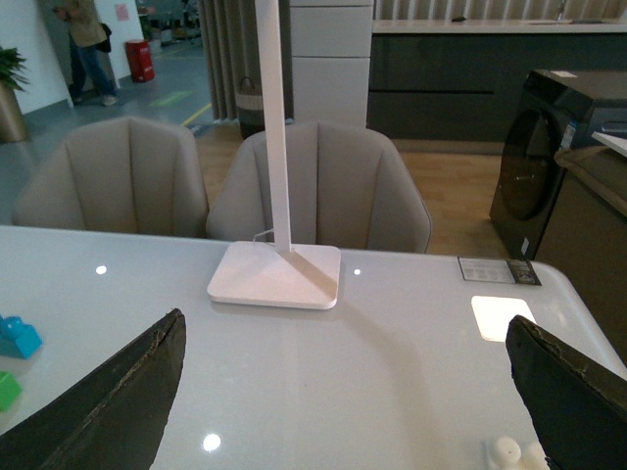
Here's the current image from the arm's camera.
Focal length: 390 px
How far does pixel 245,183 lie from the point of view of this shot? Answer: 92.7cm
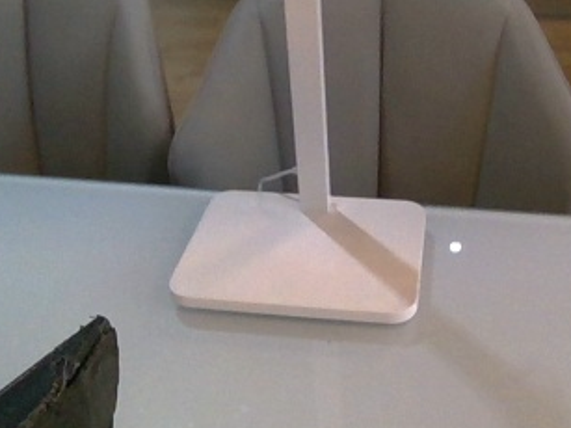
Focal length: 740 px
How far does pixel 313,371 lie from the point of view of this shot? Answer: 61.0cm
